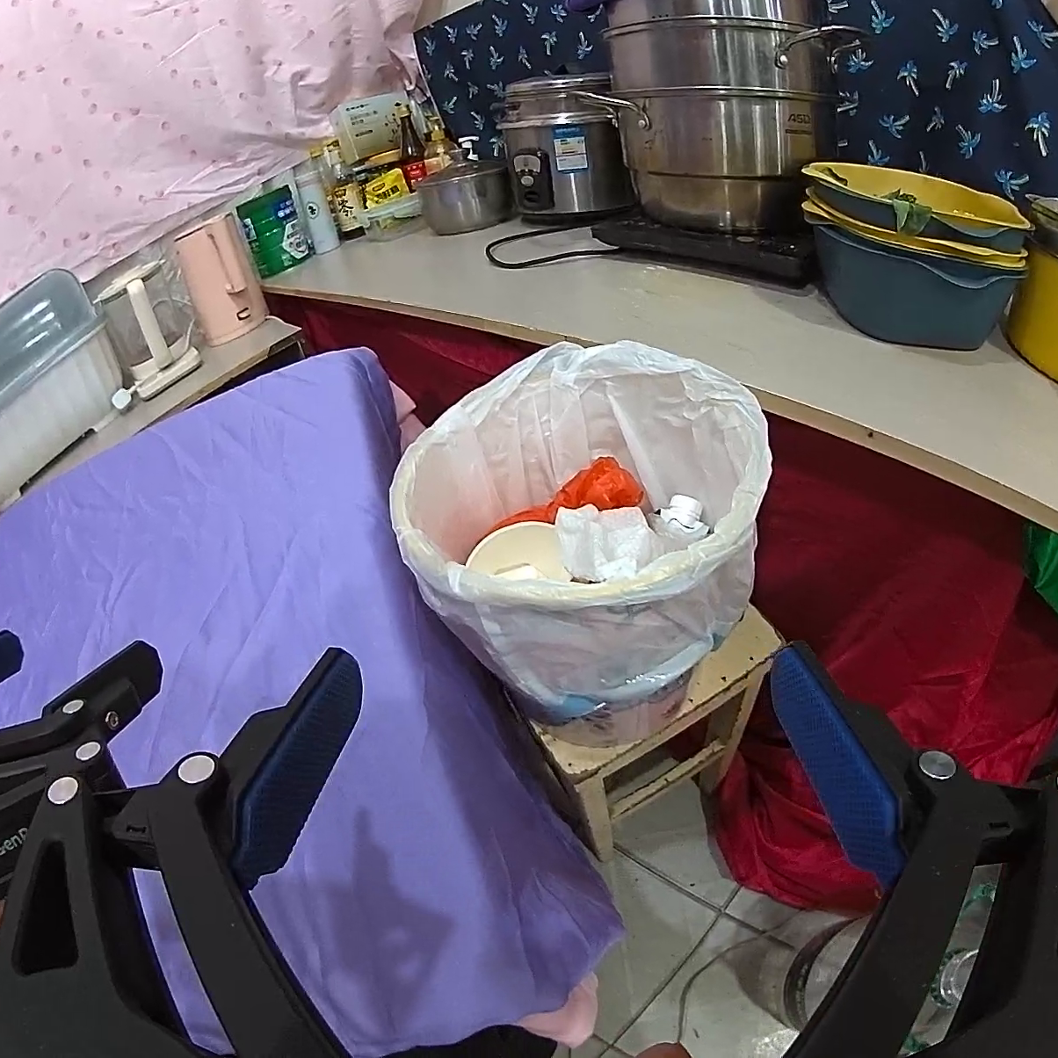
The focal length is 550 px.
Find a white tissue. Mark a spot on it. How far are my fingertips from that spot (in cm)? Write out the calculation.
Where the fingertips would meet: at (573, 656), depth ≈ 12.9 cm
White tissue: at (601, 544), depth ≈ 29.7 cm
Forward = object depth − fingertip depth = 29.7 − 12.9 = 16.8 cm
Right of the fingertips ≈ 1.7 cm
Down from the fingertips ≈ -1.6 cm
Total distance = √(forward² + right² + down²) = √(16.8² + 1.7² + (-1.6)²) = 17.0 cm
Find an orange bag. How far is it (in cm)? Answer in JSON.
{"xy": [601, 484], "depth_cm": 37.5}
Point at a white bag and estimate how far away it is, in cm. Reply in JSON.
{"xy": [572, 647], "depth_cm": 31.3}
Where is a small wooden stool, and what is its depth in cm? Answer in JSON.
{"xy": [728, 678], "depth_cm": 49.6}
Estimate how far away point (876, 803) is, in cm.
6.3
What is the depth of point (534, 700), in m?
0.364
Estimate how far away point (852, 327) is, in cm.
44.3
